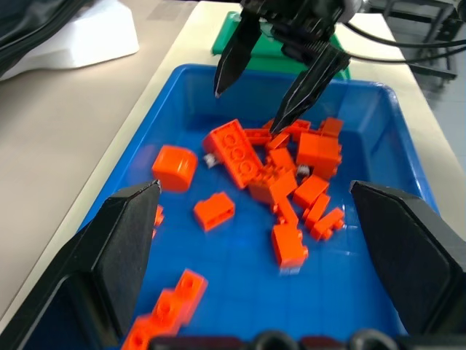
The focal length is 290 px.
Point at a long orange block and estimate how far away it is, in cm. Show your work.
Position in the image: (304, 197)
Edge pixels: (302, 182), (317, 197)
Span in pixels = sqrt((317 - 302)**2 + (197 - 182)**2) = 21 px
Physical span ~ 1.9 cm
Depth = focal length * physical span / span in pixels = 290 * 1.9 / 21 = 26.2 cm
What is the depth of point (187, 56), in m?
0.45
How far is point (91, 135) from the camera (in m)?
0.32
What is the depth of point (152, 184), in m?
0.09
